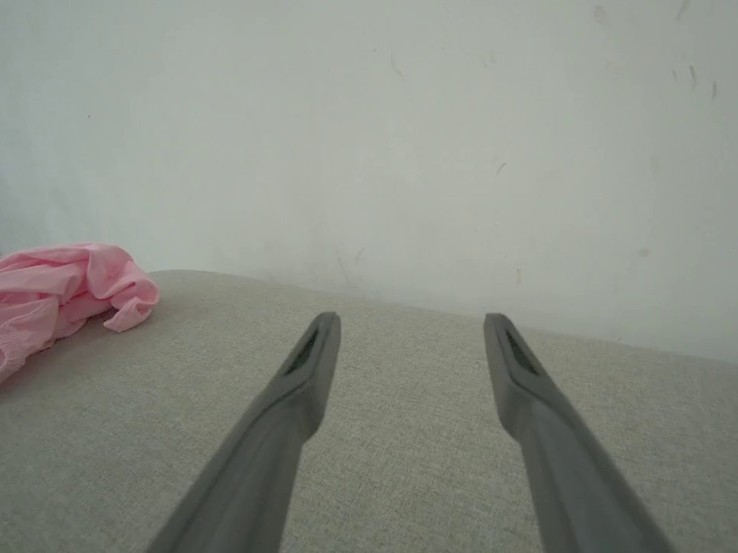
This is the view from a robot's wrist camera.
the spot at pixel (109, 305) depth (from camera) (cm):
41.8
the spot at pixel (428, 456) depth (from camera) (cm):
21.6
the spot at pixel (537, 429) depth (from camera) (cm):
6.8
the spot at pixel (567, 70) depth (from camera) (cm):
31.7
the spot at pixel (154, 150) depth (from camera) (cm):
69.1
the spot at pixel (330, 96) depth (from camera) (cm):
46.0
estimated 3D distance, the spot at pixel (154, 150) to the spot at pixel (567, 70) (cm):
66.1
